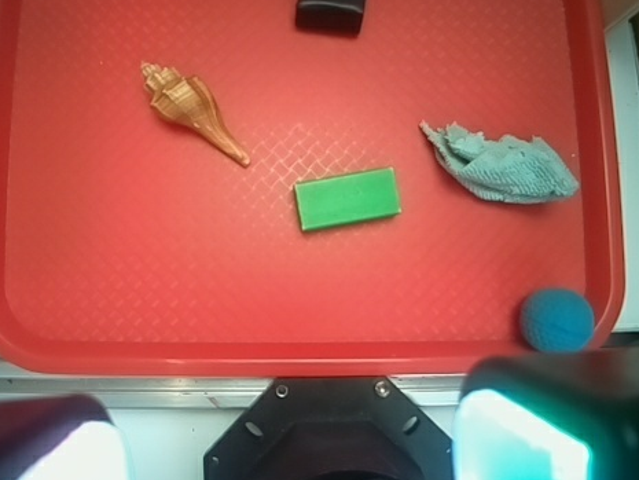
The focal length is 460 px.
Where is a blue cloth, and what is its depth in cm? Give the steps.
Position in the image: (503, 164)
Endpoints: (438, 157), (576, 179)
Apparent size = √((576 - 438)² + (179 - 157)²) = 140 px
Physical size ≈ 8.2 cm
Distance = focal length × physical size / apparent size = 460 × 8.2 / 140 = 26.9 cm
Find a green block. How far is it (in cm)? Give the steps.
Position in the image: (349, 198)
Endpoints: (296, 208), (398, 190)
Apparent size = √((398 - 296)² + (208 - 190)²) = 104 px
Physical size ≈ 6.4 cm
Distance = focal length × physical size / apparent size = 460 × 6.4 / 104 = 28.3 cm
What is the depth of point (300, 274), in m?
0.288
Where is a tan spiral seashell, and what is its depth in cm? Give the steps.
Position in the image: (191, 110)
Endpoints: (187, 128), (210, 89)
Apparent size = √((210 - 187)² + (128 - 89)²) = 45 px
Physical size ≈ 2.8 cm
Distance = focal length × physical size / apparent size = 460 × 2.8 / 45 = 28.6 cm
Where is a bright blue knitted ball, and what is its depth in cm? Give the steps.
Position in the image: (557, 318)
Endpoints: (520, 319), (594, 319)
Apparent size = 594 - 520 = 74 px
Physical size ≈ 4.0 cm
Distance = focal length × physical size / apparent size = 460 × 4.0 / 74 = 24.9 cm
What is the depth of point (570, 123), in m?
0.301
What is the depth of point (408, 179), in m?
0.293
